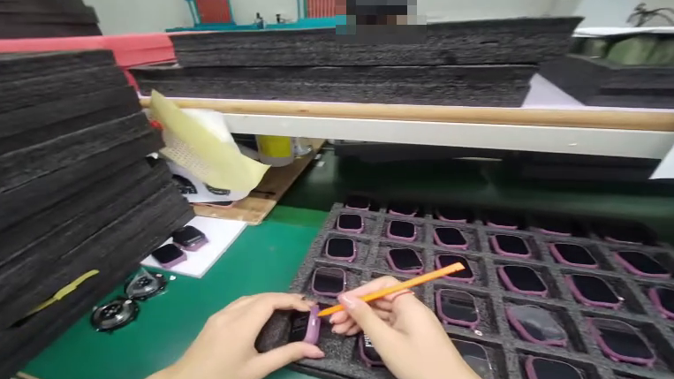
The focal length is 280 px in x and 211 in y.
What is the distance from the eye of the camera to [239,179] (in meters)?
0.41

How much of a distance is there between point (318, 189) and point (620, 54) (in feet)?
1.77

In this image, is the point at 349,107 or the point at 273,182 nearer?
the point at 349,107

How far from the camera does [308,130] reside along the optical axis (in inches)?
13.23

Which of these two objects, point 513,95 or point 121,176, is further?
point 121,176

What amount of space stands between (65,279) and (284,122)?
33.1 centimetres

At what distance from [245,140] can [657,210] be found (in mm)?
839

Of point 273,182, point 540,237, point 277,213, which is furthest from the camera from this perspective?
point 273,182

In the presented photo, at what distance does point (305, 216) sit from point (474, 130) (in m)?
0.30

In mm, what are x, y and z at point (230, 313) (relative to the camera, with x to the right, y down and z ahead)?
(-92, 142, 220)

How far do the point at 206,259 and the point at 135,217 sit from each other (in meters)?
0.12

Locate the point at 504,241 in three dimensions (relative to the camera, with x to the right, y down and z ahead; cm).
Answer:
(22.3, 9.5, 40.5)

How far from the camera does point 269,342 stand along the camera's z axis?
0.776ft

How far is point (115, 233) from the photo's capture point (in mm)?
313

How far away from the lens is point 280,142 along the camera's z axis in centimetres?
60.8

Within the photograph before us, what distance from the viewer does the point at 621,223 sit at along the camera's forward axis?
45.1 centimetres

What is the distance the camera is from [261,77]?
315mm

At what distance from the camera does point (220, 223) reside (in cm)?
44.5

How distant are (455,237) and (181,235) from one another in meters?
0.40

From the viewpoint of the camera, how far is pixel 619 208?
630 mm

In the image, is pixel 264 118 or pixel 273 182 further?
pixel 273 182

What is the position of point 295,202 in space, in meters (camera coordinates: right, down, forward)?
(-0.109, 0.044, 0.712)

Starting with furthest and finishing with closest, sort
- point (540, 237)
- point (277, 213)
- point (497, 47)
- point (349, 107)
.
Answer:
1. point (277, 213)
2. point (540, 237)
3. point (349, 107)
4. point (497, 47)
